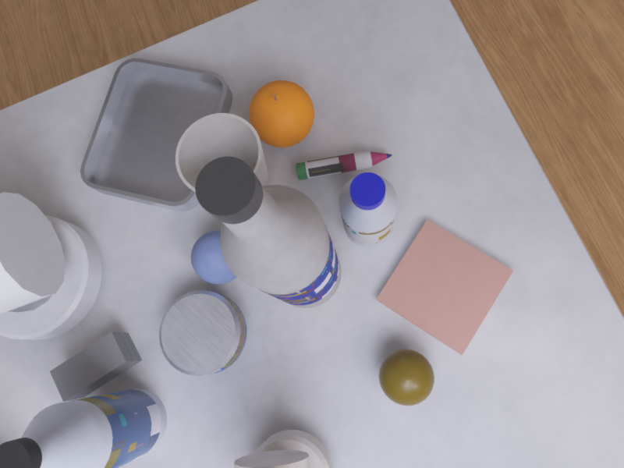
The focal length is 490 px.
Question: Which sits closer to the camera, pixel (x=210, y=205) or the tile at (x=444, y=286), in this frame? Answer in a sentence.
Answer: For pixel (x=210, y=205) versus the tile at (x=444, y=286), closer to the camera is pixel (x=210, y=205).

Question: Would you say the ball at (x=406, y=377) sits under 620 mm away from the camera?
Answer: Yep.

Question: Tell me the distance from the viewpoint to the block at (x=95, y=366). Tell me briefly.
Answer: The block at (x=95, y=366) is at a depth of 498 mm.

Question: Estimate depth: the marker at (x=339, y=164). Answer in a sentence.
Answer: From the viewpoint of this photo, the marker at (x=339, y=164) is 532 mm away.

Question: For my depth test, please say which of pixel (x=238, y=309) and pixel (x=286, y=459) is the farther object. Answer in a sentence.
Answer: Between pixel (x=238, y=309) and pixel (x=286, y=459), the object deeper in the scene is pixel (x=238, y=309).

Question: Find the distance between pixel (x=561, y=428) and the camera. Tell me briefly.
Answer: The depth at pixel (x=561, y=428) is 468 mm.

